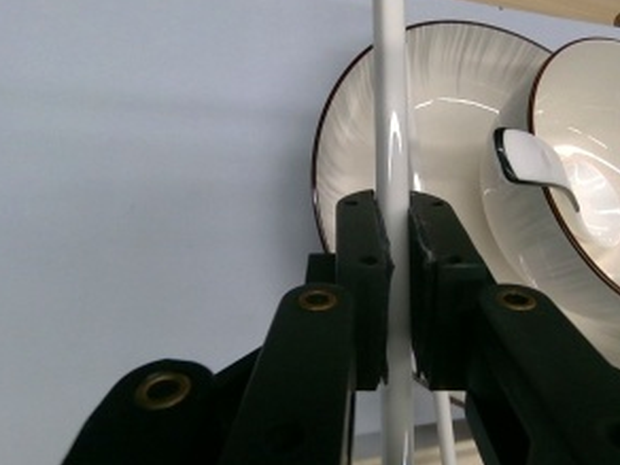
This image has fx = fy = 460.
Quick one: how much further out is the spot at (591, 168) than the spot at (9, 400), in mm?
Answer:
45 mm
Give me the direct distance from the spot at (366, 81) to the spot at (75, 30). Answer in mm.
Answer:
124 mm
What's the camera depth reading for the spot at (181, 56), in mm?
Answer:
211 mm
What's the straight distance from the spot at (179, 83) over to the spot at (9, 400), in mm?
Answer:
134 mm
